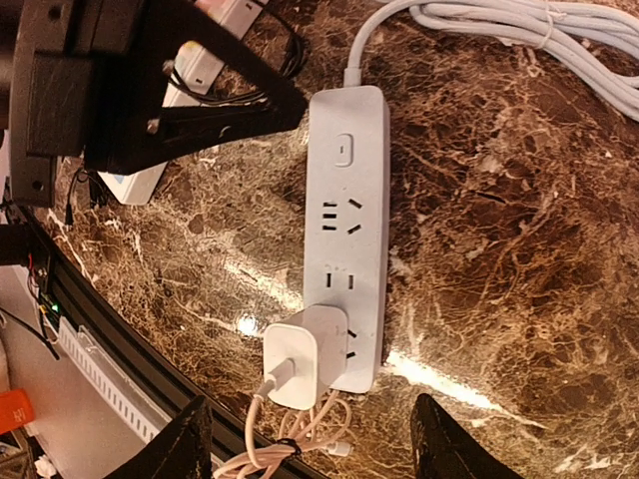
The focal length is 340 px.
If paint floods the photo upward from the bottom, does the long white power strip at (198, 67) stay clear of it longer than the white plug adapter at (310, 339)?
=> Yes
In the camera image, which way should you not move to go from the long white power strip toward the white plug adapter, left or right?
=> Left
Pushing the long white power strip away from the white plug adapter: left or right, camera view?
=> Left
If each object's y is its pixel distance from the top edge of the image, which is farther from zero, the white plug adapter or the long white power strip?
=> The white plug adapter
